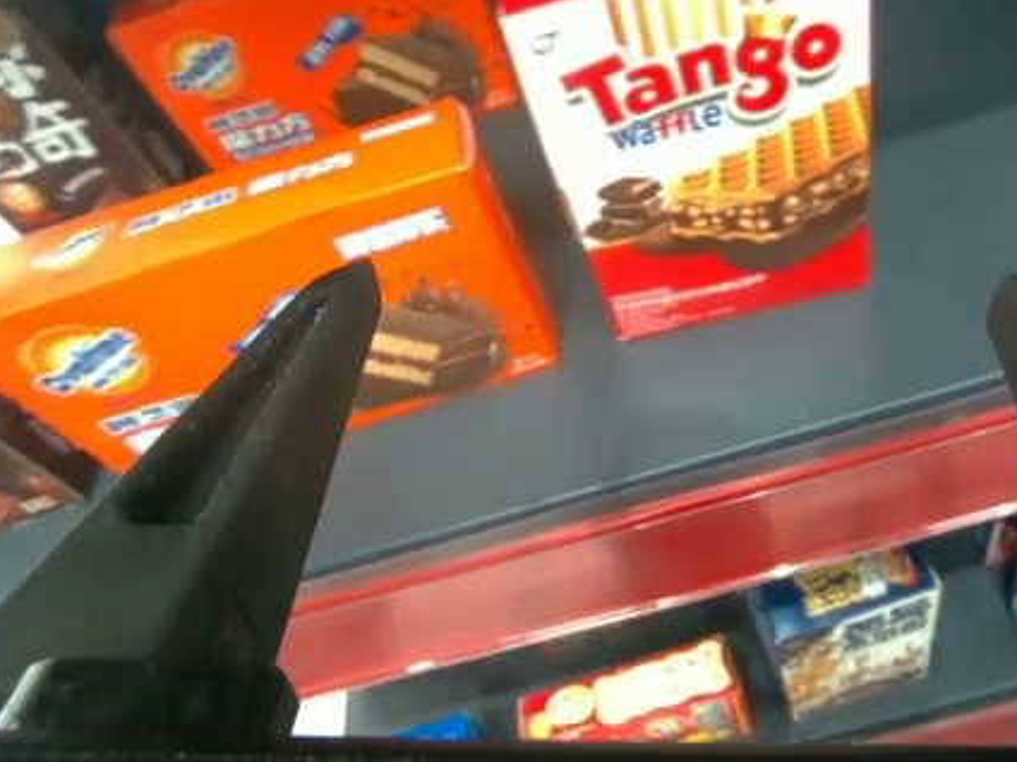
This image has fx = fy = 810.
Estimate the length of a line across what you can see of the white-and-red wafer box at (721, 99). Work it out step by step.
Actual size: about 9.7 cm
Opposite edges: (543, 140), (868, 67)
Size in the image = sqrt((868 - 543)^2 + (140 - 67)^2) = 333 px
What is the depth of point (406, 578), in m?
0.27
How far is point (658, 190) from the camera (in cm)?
25.6
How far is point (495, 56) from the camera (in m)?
0.41
